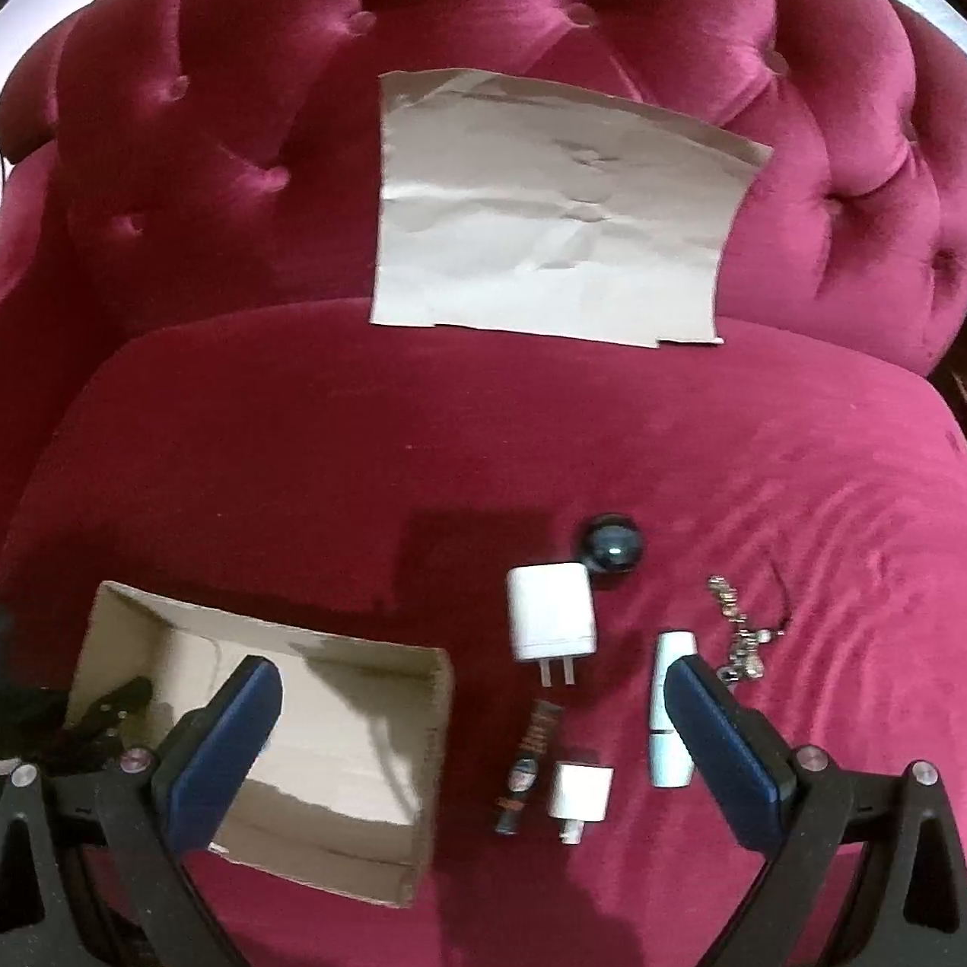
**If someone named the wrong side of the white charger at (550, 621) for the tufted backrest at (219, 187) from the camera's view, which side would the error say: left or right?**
right

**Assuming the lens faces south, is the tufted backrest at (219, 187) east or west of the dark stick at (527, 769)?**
east

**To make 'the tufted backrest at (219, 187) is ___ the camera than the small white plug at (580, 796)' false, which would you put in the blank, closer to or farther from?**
closer to

